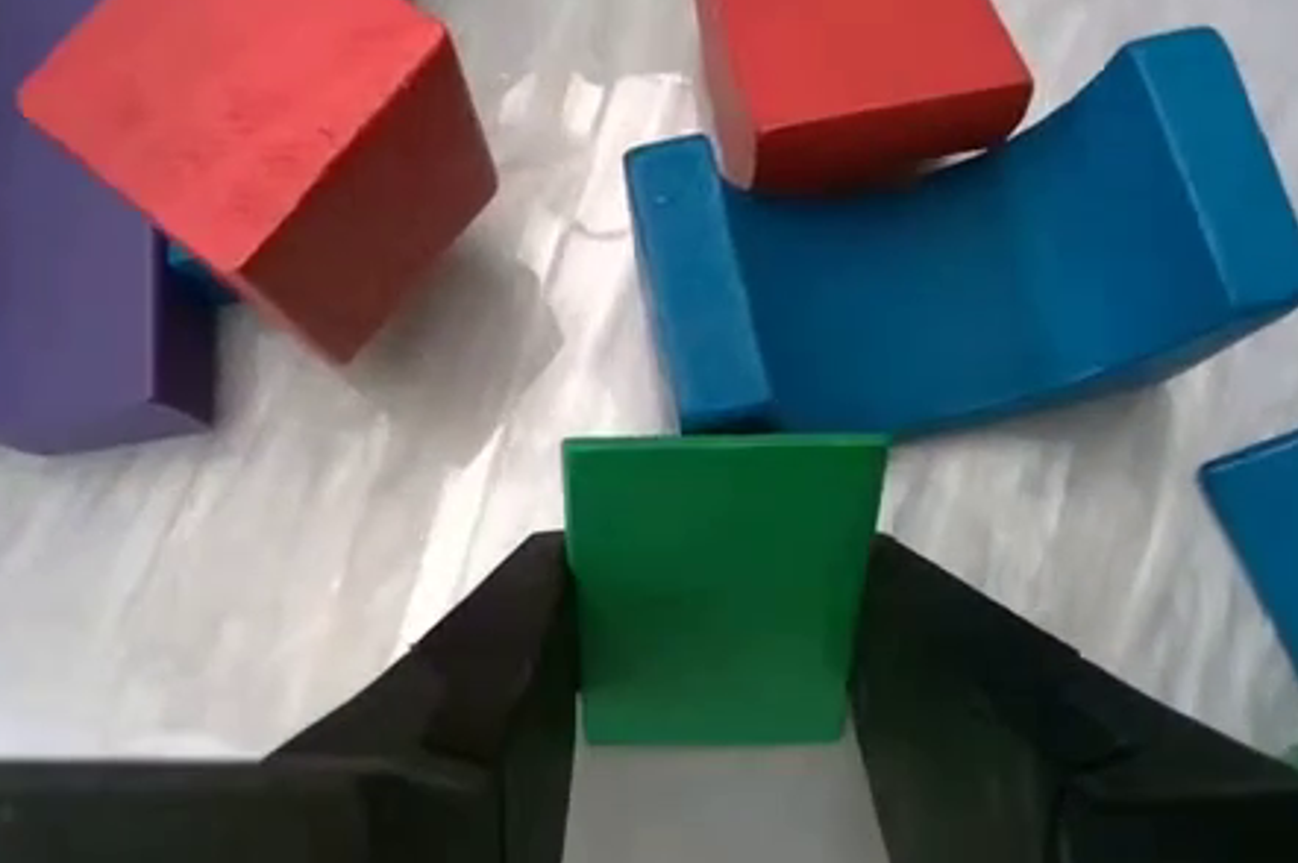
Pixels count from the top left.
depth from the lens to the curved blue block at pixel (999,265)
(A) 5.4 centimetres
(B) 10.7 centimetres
(B) 10.7 centimetres
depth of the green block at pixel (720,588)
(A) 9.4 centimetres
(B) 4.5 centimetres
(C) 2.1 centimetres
(A) 9.4 centimetres
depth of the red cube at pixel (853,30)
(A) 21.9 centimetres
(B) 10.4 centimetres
(B) 10.4 centimetres
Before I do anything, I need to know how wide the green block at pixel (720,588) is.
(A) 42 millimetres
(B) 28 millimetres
(B) 28 millimetres
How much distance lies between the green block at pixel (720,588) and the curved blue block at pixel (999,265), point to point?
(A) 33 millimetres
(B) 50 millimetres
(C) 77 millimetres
(B) 50 millimetres
